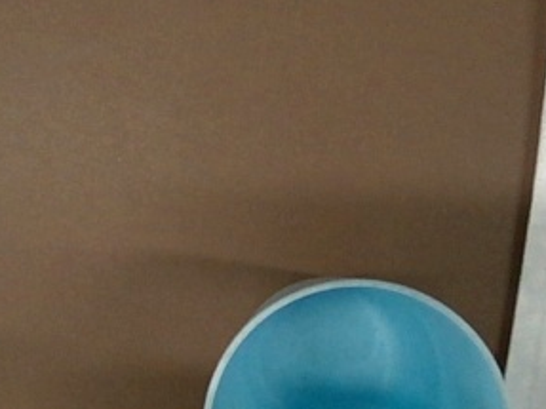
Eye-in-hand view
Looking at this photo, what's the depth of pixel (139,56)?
262 millimeters
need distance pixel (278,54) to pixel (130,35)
54 millimeters
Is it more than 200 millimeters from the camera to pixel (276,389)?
yes
